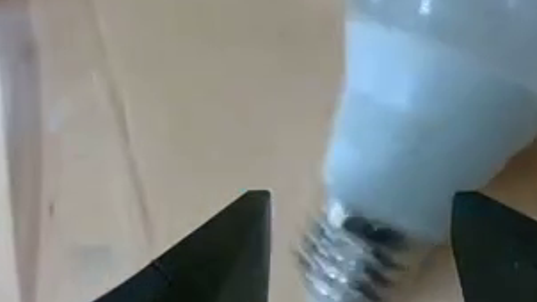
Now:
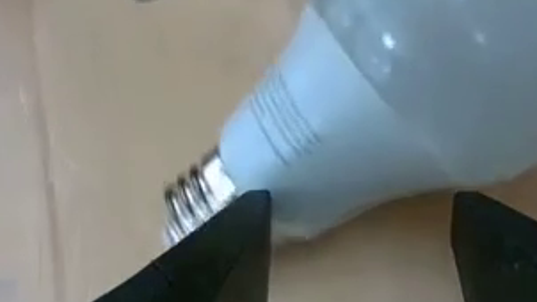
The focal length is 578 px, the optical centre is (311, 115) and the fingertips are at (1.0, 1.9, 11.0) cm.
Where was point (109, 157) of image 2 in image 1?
[183, 130]
